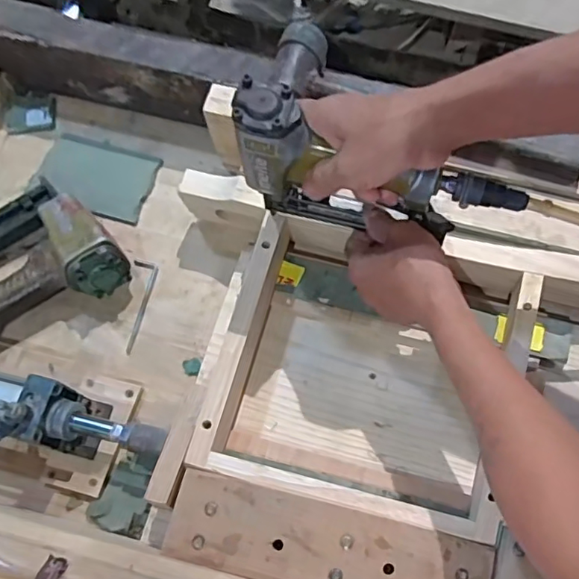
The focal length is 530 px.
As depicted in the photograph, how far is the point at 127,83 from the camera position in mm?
710

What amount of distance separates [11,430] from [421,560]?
0.381 meters

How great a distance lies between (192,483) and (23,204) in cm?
38.3

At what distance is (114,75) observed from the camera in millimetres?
707

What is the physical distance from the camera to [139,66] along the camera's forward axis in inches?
26.66

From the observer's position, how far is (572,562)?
26.9cm

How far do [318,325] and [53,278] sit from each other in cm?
28.3

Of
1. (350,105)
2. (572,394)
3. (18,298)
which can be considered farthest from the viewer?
(18,298)

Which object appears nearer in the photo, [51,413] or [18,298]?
[51,413]

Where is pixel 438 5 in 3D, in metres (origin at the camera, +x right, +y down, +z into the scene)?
(0.162, -0.284, 0.620)

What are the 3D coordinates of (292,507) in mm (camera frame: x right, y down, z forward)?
(3, 195, 448)

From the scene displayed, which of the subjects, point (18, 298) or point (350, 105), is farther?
point (18, 298)

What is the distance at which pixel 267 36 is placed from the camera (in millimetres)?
786

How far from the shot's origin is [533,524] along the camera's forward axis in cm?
29.5

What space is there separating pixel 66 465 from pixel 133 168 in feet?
1.167

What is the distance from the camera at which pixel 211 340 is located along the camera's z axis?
1.949ft

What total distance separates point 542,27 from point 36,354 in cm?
63.7

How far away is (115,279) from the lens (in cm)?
61.7

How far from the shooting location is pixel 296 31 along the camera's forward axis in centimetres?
60.7

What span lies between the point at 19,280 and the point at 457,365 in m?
0.467

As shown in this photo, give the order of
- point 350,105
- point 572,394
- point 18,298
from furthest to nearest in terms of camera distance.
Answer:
point 18,298 → point 572,394 → point 350,105

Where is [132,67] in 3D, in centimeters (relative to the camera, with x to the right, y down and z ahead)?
(-16.2, -22.7, 68.3)
